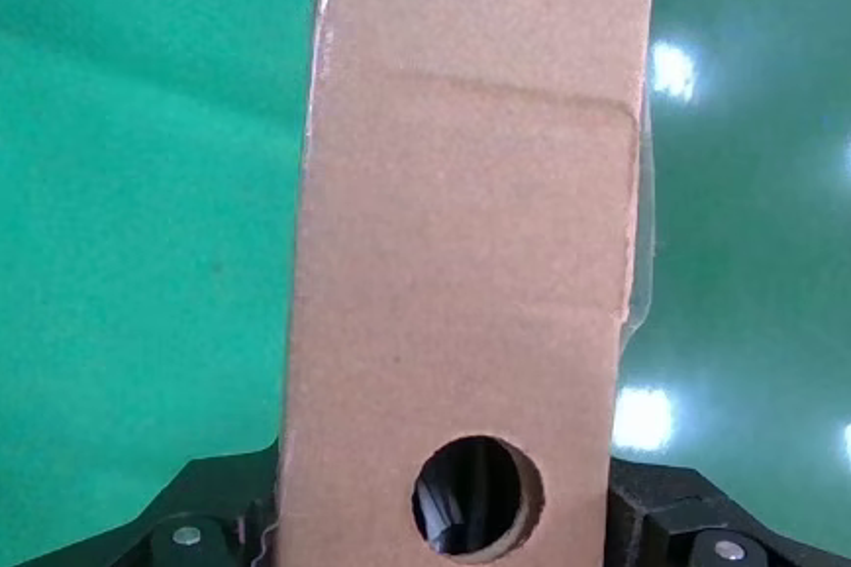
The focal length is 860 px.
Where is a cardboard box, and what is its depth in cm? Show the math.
Pixel: (467, 210)
Edges: (290, 356), (614, 380)
Apparent size = sqrt((614 - 290)**2 + (380 - 356)**2) = 325 px
Physical size ~ 4.9 cm
Distance from the camera = focal length * physical size / apparent size = 860 * 4.9 / 325 = 13.0 cm
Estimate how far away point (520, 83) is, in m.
0.127
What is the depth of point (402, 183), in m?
0.126
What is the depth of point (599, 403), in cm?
12.9
